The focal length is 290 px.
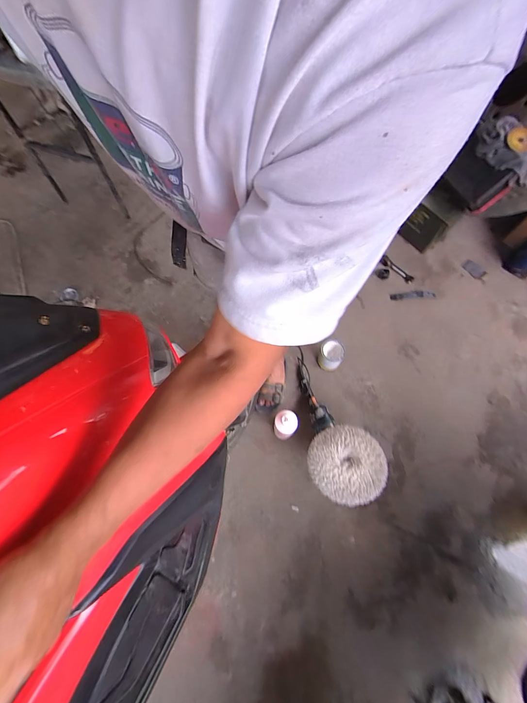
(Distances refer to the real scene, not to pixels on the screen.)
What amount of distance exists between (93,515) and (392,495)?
114.2cm

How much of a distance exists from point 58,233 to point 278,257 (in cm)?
186.5

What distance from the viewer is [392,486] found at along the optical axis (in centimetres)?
113.1

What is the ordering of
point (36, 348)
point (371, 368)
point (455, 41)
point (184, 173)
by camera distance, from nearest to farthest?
point (455, 41) → point (184, 173) → point (36, 348) → point (371, 368)

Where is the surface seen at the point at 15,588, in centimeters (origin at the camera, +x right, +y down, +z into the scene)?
(-19.7, 18.9, 23.6)

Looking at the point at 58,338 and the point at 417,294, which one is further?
the point at 417,294

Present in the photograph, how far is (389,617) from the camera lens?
0.98 metres

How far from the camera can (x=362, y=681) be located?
0.92 m

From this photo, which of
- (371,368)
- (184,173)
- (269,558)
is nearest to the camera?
(184,173)

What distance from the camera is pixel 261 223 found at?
0.19m

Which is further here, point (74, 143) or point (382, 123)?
point (74, 143)

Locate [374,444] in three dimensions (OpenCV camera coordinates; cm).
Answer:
(38.7, 32.5, 100.5)

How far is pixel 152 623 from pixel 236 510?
0.42 meters

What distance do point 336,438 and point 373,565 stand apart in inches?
19.10

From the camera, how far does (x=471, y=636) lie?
950 millimetres

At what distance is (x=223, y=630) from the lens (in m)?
0.98

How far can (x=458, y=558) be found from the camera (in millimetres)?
1036

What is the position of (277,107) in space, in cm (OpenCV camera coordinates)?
(0.7, -11.3, 13.5)

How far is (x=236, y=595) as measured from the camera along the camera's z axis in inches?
39.42

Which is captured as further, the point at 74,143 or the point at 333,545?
the point at 74,143

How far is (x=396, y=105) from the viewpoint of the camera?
0.12m

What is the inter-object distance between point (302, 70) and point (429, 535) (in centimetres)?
137.1

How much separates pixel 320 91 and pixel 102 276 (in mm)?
1618
